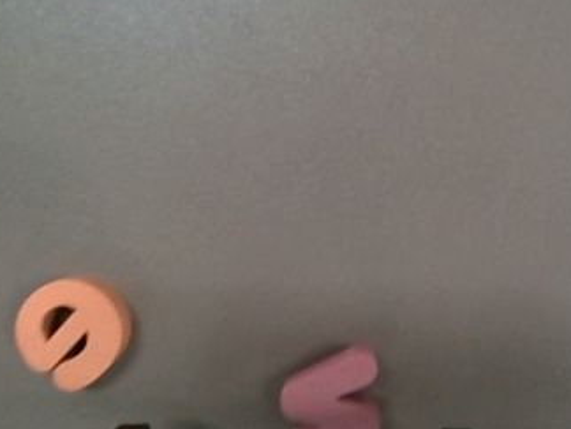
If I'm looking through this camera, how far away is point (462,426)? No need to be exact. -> 7 inches
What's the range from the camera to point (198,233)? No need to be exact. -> 7 inches
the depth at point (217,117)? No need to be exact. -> 7 inches
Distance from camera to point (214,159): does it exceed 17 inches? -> no
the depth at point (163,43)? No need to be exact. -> 7 inches
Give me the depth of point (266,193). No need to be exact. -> 7 inches
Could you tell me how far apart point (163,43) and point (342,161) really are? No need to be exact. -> 2 inches
